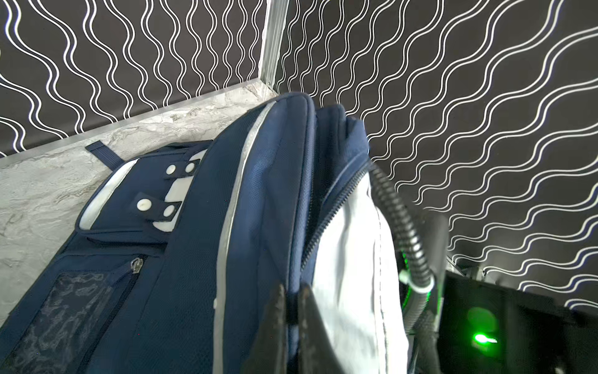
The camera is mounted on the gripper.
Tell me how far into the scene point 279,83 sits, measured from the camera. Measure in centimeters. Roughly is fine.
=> approximately 64 centimeters
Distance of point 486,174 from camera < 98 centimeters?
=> yep
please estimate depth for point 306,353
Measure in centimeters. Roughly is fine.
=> approximately 6 centimeters
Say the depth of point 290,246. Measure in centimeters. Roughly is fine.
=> approximately 9 centimeters
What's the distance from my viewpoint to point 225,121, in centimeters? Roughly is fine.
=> approximately 50 centimeters
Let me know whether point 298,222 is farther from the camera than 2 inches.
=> yep
